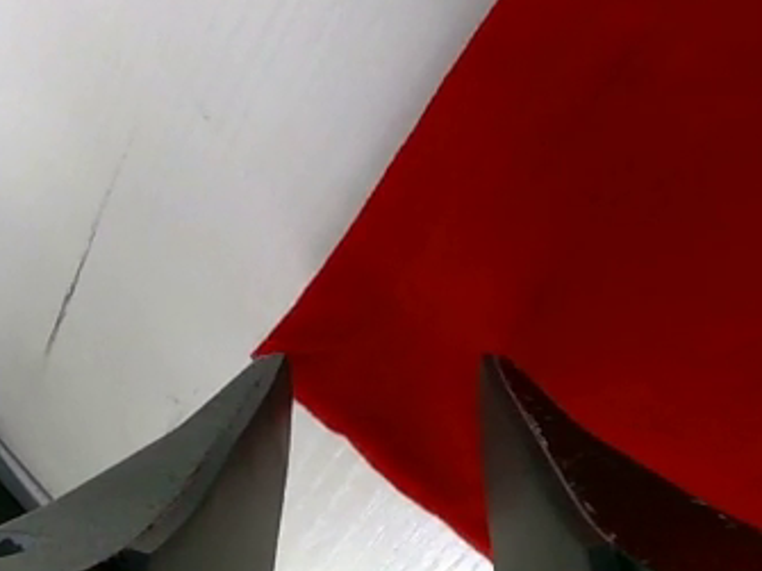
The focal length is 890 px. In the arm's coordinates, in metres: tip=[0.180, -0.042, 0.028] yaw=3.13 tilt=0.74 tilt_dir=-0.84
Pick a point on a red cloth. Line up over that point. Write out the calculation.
Red cloth: pixel (760, 167)
Spot straight below the gripper: (403, 343)
Error right in the image ≈ 0.057 m
Error up in the image ≈ 0.041 m
Image right, in the arm's axes = (cos(yaw), sin(yaw)) = (cos(3.13), sin(3.13)) = (-1.000, 0.012)
Image up, in the arm's axes = (-sin(yaw), cos(yaw)) = (-0.012, -1.000)
Move = error right × image right + error up × image up = 0.057 × (-1.000, 0.012) + 0.041 × (-0.012, -1.000) = (-0.057, -0.040) m
New position = tip + move = (0.180, -0.042) + (-0.057, -0.040) = (0.123, -0.082) m
Distance to move = √((-0.057)² + (-0.040)²) = 0.070 m
Lined up already (within 0.02 m)? 0.070 ≥ 0.02, so no
